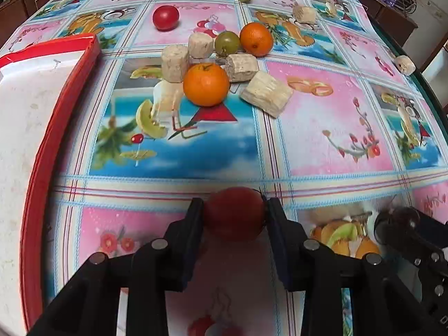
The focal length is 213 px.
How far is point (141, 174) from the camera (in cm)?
12.8
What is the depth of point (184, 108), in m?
0.159
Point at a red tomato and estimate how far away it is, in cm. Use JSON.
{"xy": [233, 214], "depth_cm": 10.0}
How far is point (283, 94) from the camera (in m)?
0.152
